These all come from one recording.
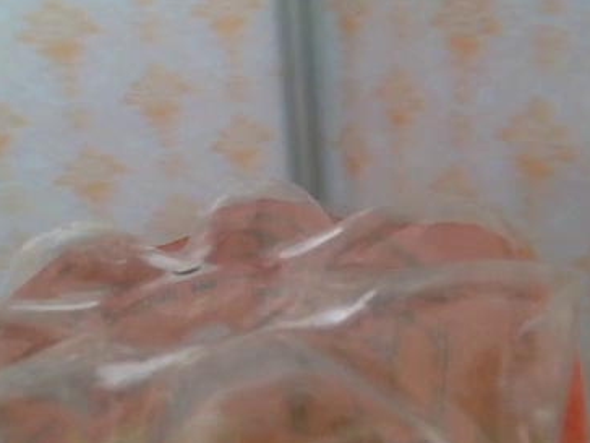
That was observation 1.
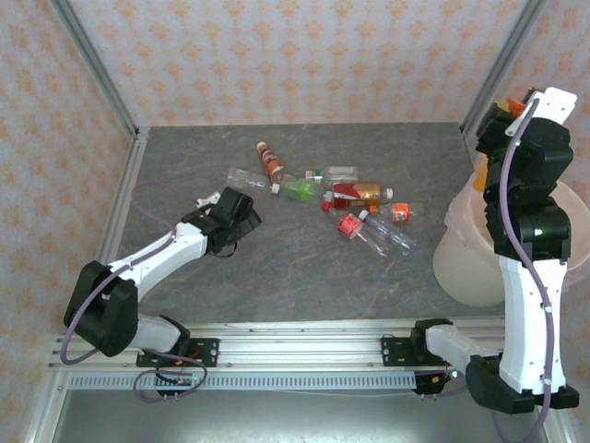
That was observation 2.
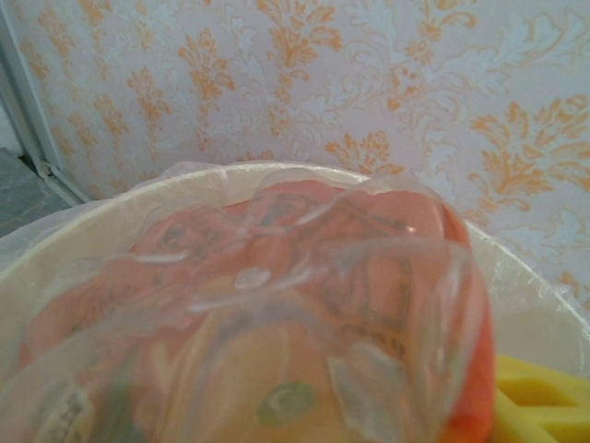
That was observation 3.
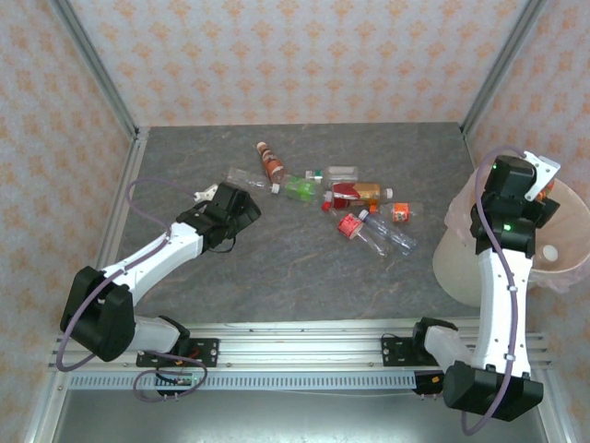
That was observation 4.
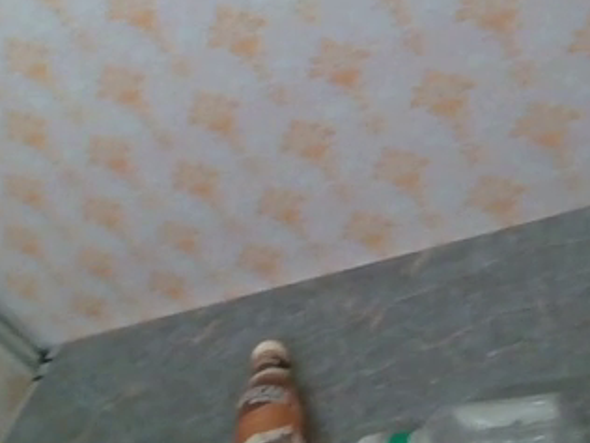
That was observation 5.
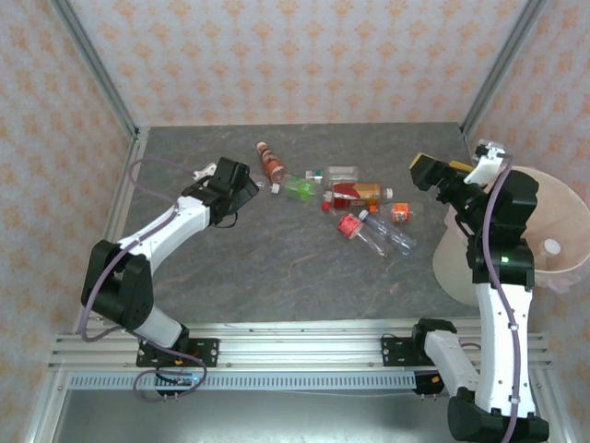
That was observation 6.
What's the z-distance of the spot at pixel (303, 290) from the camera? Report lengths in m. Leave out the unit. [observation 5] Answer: 0.816
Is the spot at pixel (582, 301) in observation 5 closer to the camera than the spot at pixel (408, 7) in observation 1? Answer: No.
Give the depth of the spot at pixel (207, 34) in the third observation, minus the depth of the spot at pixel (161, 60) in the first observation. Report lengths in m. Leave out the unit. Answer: -0.309
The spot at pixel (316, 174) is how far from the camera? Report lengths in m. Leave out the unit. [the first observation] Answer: 0.633
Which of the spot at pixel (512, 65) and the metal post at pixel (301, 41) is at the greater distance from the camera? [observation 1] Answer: metal post at pixel (301, 41)
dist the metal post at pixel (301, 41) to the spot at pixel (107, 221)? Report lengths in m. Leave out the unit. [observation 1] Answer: 0.240
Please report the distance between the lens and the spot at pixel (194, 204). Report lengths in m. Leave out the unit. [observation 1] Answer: 0.617
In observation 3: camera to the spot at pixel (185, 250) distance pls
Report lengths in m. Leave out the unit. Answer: 0.179
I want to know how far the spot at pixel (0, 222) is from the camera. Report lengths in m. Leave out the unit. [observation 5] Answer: 0.917
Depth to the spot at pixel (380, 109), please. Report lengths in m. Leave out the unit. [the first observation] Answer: 0.527
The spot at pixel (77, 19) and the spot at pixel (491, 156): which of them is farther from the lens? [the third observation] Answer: spot at pixel (77, 19)
